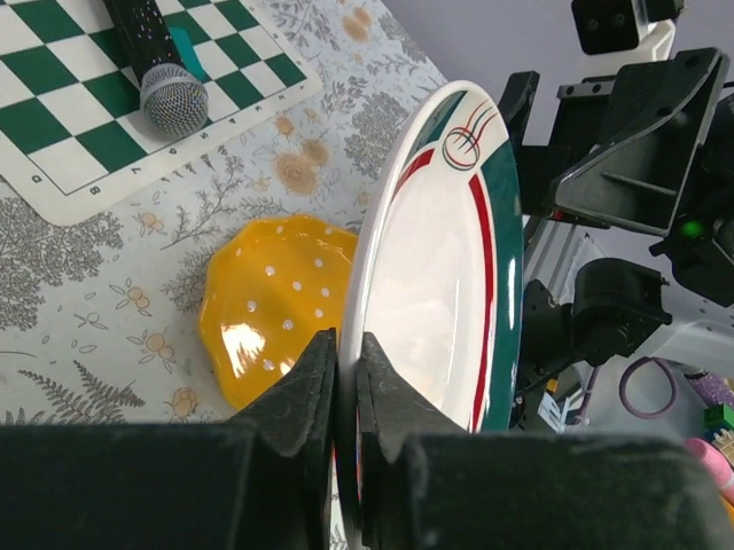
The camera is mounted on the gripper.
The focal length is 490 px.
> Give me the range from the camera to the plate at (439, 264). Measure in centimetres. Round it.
21 cm
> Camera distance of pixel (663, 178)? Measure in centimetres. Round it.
27 cm
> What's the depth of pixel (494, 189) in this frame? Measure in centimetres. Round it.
24 cm
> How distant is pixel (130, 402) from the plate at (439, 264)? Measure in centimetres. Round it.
22 cm
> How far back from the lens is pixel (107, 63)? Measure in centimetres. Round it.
39 cm
